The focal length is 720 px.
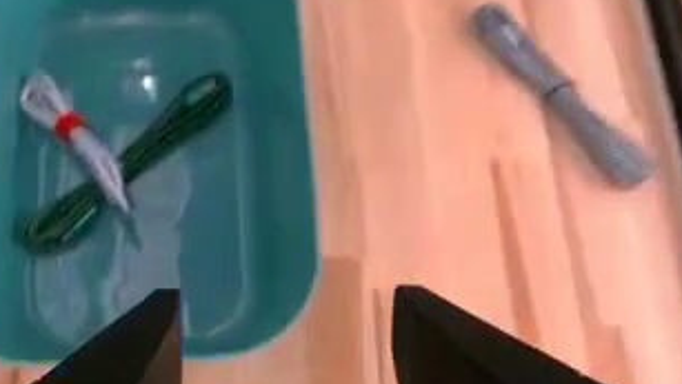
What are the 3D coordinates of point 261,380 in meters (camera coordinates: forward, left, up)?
(0.443, 0.051, -0.117)

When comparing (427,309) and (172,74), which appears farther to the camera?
(172,74)

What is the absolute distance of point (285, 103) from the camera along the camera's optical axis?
0.42m

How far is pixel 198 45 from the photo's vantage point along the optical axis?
0.50 m

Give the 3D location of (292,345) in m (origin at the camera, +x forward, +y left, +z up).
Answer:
(0.454, 0.033, -0.097)

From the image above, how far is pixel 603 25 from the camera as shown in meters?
0.58

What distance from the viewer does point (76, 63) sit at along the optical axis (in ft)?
1.57

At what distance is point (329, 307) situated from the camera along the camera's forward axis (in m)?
0.47

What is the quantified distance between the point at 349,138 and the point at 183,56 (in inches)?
5.13

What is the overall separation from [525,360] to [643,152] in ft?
1.59

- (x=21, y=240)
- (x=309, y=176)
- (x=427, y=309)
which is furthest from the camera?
(x=21, y=240)

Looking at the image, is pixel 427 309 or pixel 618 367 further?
pixel 618 367

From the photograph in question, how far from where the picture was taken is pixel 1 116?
16.71 inches

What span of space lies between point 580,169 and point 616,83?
0.08 metres

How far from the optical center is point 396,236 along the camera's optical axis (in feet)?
1.61

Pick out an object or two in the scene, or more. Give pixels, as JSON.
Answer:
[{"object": "dark green cable", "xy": [138, 163]}, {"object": "red band", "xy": [65, 120]}]

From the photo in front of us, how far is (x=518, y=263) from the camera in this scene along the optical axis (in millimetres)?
502

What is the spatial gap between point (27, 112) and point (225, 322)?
0.19m
